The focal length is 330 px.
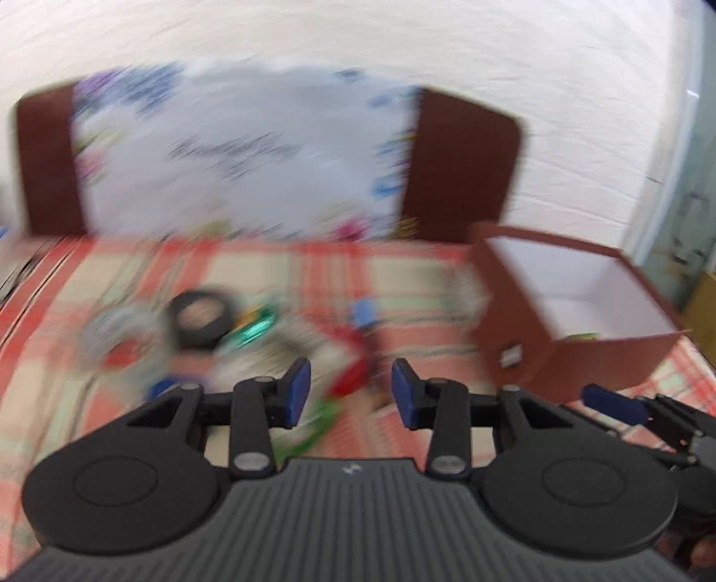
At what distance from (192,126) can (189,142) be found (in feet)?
0.074

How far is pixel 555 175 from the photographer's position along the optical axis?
52.0 centimetres

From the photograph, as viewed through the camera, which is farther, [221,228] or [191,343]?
[221,228]

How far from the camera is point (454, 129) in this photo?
1.416 ft

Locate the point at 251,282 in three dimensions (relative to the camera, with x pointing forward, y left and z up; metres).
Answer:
(0.374, 0.113, 0.007)

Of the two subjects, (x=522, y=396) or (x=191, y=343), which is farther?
(x=191, y=343)

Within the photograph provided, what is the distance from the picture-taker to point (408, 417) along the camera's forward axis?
0.098 meters

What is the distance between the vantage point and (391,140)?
0.430 metres

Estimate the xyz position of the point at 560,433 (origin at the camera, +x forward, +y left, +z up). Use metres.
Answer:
(0.062, -0.050, -0.034)

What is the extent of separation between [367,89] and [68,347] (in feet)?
1.521

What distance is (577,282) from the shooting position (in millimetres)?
415

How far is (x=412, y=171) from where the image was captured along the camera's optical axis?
46.0cm

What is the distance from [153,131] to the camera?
355 mm

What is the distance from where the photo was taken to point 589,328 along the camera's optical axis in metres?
0.391

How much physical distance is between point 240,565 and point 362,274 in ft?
1.278

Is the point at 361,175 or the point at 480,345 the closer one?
the point at 480,345

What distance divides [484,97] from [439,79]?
8.1 cm

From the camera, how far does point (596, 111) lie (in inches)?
17.61

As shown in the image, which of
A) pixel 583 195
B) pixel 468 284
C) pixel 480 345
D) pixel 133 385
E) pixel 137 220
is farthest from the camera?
pixel 583 195

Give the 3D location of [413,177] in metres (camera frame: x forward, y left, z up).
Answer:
(0.465, -0.093, 0.162)

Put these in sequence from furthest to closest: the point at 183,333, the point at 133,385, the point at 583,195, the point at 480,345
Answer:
the point at 583,195 > the point at 480,345 > the point at 183,333 > the point at 133,385

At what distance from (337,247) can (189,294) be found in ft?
0.716

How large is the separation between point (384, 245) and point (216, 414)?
425 mm
